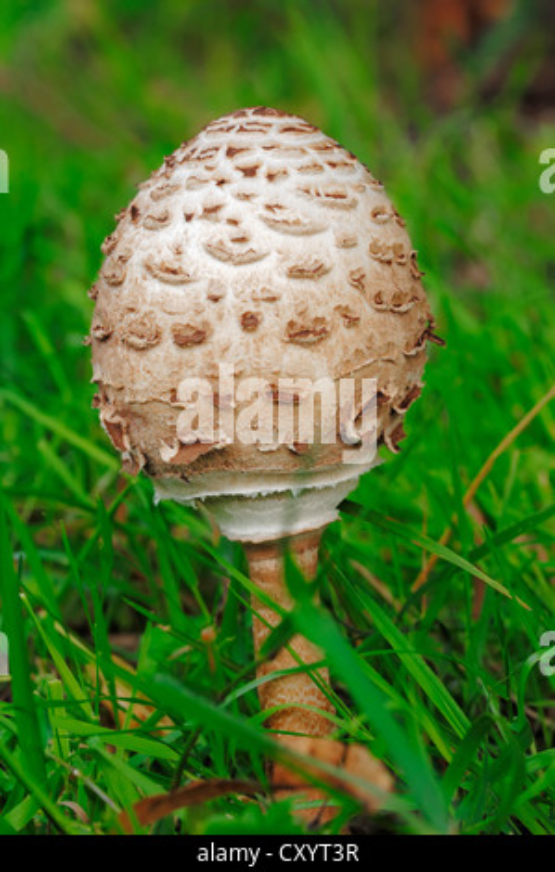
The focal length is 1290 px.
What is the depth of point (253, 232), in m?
0.249
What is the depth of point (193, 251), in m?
0.250
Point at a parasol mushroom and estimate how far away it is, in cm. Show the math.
Pixel: (270, 331)
Endpoints: (242, 114), (292, 782)
Apparent span = sqrt((292 - 242)^2 + (782 - 114)^2) = 670 px
Real span ≈ 13.1 cm
Depth = focal length * real span / apparent span = 1290 * 13.1 / 670 = 25.2 cm
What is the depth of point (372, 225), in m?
0.259
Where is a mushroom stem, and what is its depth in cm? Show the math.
Pixel: (297, 644)
Endpoints: (277, 540), (297, 733)
Apparent span = sqrt((297 - 277)^2 + (733 - 540)^2) = 194 px
Real span ≈ 4.3 cm
Depth = focal length * real span / apparent span = 1290 * 4.3 / 194 = 28.6 cm
